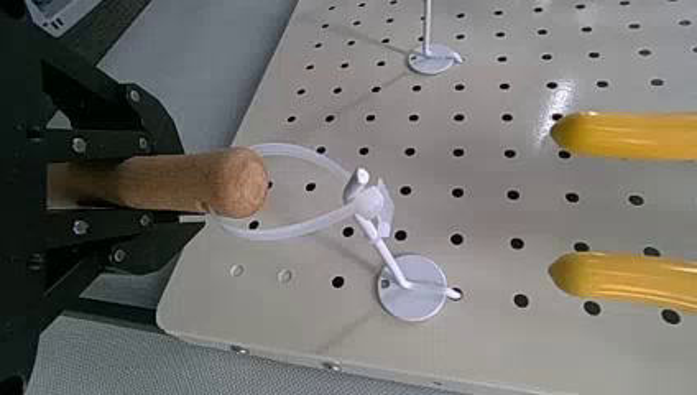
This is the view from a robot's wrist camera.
At what distance from the camera does the spot at pixel (490, 239) appear? [centimeters] Return JSON. -> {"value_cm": 18.0}
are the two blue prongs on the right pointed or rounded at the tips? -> the two prongs on the right are yellow, not blue, and their tips are rounded.
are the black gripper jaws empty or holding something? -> they're holding a wooden handle with a rounded end.
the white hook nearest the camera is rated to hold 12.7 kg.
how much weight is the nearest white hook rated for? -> 12.7 kg
In this image, is the spot at pixel (198, 186) over 6 cm away from the camera? Return JSON. -> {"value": true}
How far off is the hook at pixel (392, 264) from whoever took this picture? [centimeters] Return JSON. -> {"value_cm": 14.4}
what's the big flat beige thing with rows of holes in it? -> it's a pegboard.
For this image, is the spot at pixel (592, 74) less than 10 cm away from the camera? Return JSON. -> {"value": false}
